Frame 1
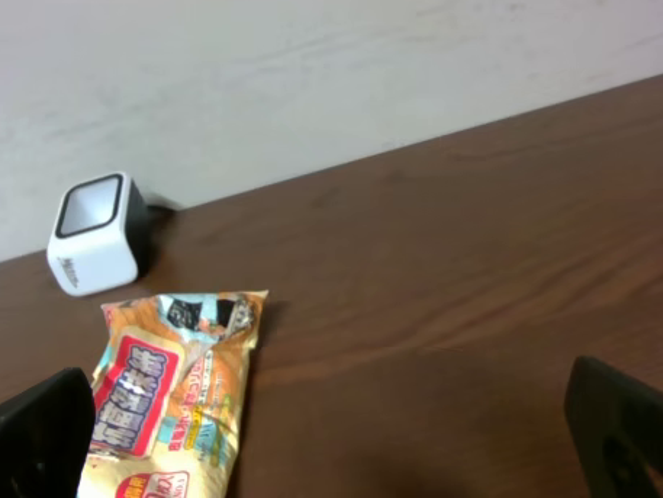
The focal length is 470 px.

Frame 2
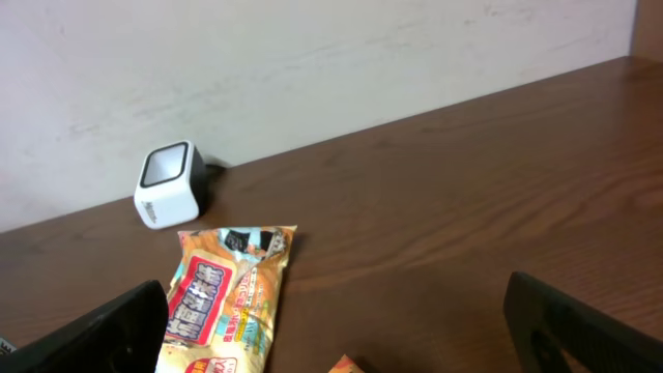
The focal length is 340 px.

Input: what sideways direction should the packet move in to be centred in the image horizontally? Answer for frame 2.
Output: Right
